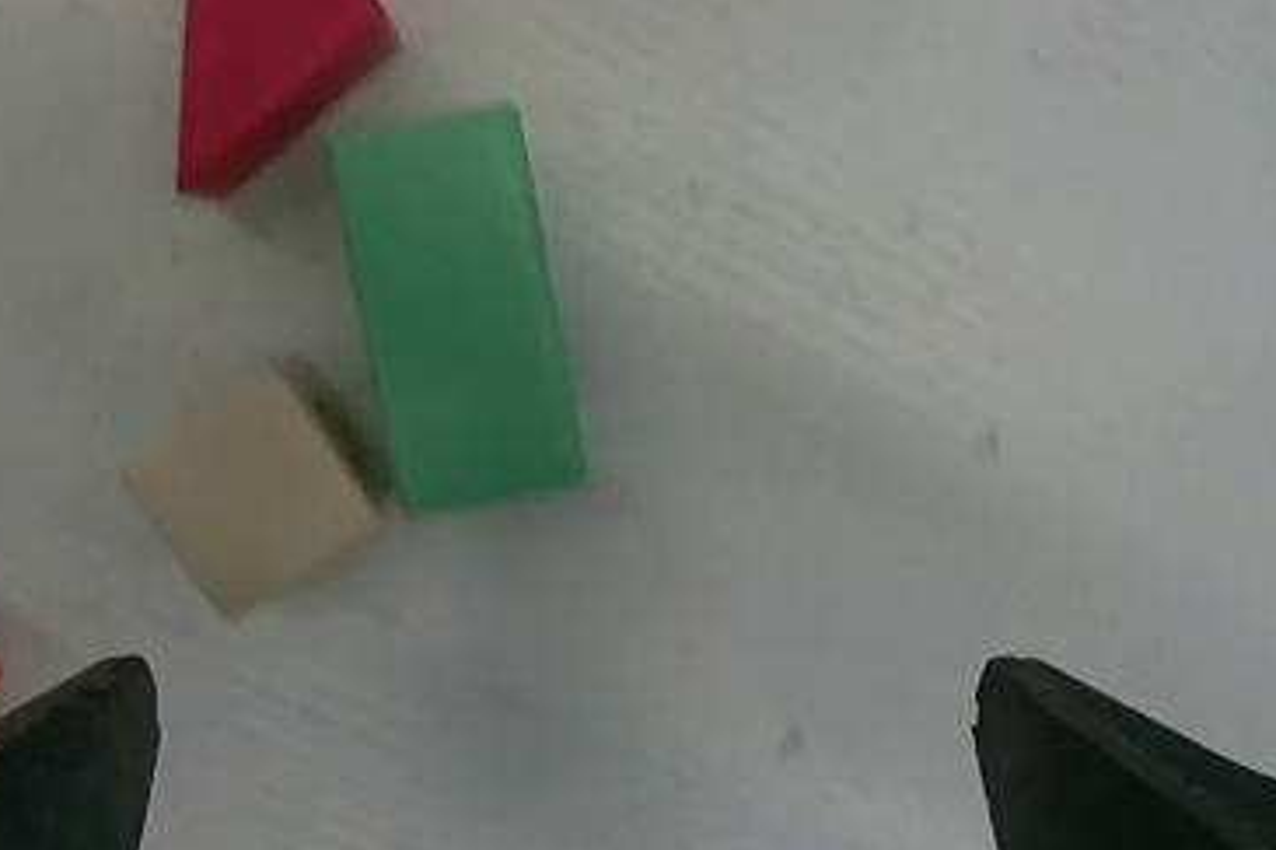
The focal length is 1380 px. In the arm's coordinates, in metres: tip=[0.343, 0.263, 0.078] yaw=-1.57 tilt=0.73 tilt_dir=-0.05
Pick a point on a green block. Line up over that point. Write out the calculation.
Green block: pixel (435, 190)
Going straight down, the gripper lands at: (561, 516)
Offset right in the picture ~ -0.019 m
Offset up in the picture ~ 0.054 m
Picture right, in the arm's axes = (cos(yaw), sin(yaw)) = (cos(-1.57), sin(-1.57)) = (0.001, -1.000)
Picture up, in the arm's axes = (-sin(yaw), cos(yaw)) = (1.000, 0.001)
Move = offset right * picture right + offset up * picture up = -0.019 * (0.001, -1.000) + 0.054 * (1.000, 0.001) = (0.054, 0.019) m
Goal = tip + move = (0.343, 0.263) + (0.054, 0.019) = (0.397, 0.282) m
Distance to move = sqrt(0.054**2 + 0.019**2) = 0.057 m
Lined up before the move (within 0.02 m)? 0.057 >= 0.02, so no
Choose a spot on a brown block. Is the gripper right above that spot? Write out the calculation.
Brown block: pixel (263, 487)
Going straight down, the gripper lands at: (561, 516)
Offset right in the picture ~ -0.045 m
Offset up in the picture ~ 0.010 m
Picture right, in the arm's axes = (cos(yaw), sin(yaw)) = (cos(-1.57), sin(-1.57)) = (0.001, -1.000)
Picture up, in the arm's axes = (-sin(yaw), cos(yaw)) = (1.000, 0.001)
Move = offset right * picture right + offset up * picture up = -0.045 * (0.001, -1.000) + 0.010 * (1.000, 0.001) = (0.010, 0.045) m
Goal = tip + move = (0.343, 0.263) + (0.010, 0.045) = (0.353, 0.308) m
Distance to move = sqrt(0.010**2 + 0.045**2) = 0.046 m
Lined up (within 0.02 m)? 0.046 >= 0.02, so no
